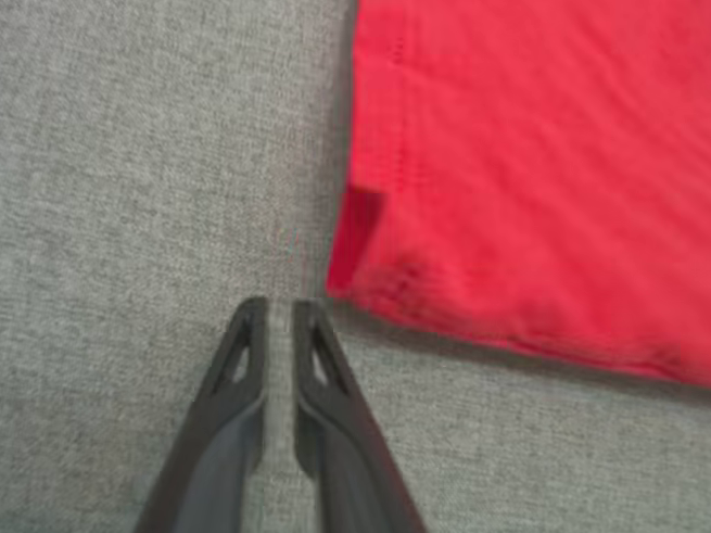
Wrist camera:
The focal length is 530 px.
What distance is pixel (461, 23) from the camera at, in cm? 14.5 centimetres.
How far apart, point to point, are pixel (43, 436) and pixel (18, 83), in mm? 70 millimetres.
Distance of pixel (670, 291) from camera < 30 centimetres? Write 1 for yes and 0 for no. 1
